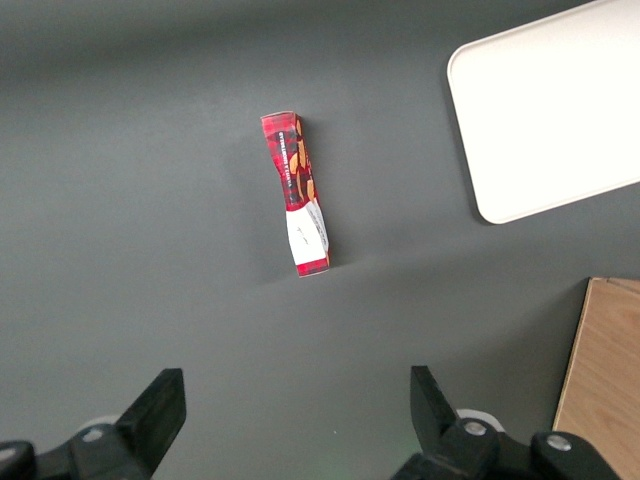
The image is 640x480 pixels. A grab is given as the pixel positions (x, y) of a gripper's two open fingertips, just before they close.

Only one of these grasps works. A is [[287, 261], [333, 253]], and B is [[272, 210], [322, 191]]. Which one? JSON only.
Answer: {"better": "B", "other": "off_balance"}

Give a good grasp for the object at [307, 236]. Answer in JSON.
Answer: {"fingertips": [[275, 199], [318, 190]]}

